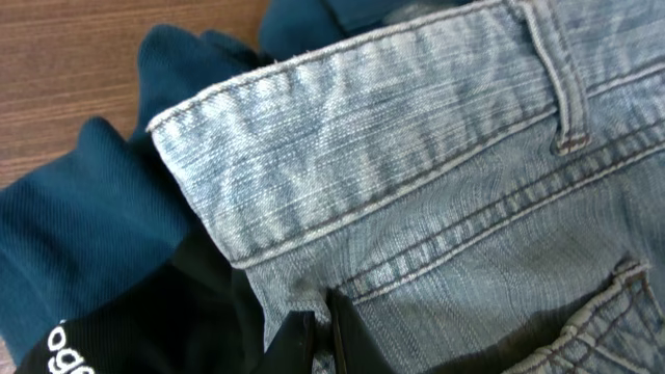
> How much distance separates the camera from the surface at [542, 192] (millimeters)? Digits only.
158
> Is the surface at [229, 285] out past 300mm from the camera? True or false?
False.
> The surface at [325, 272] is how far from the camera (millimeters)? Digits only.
115
